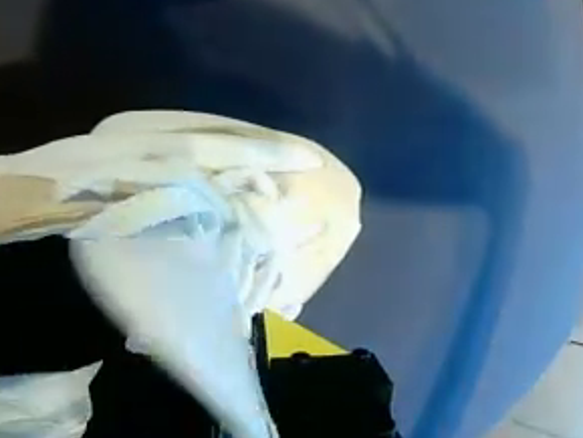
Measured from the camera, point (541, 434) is 175 centimeters away.
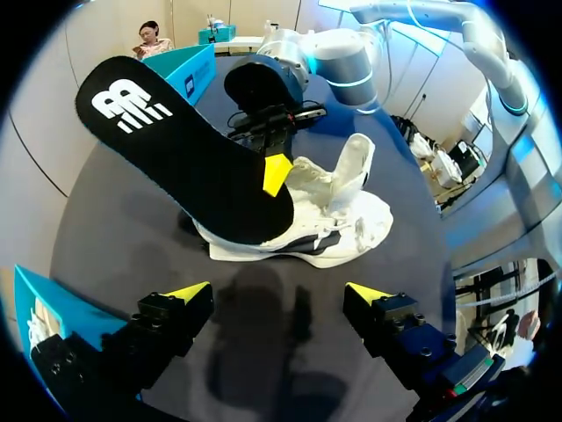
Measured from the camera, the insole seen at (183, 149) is 11 centimeters away.
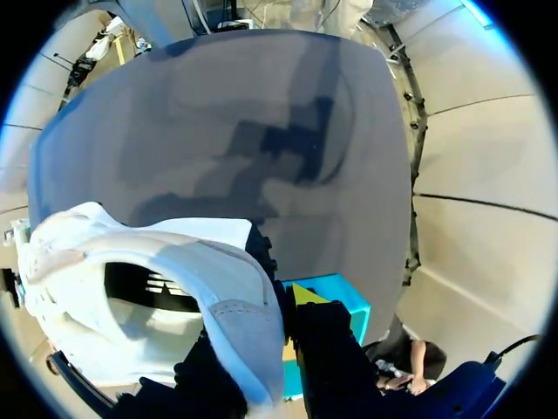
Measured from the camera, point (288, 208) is 37 centimeters away.
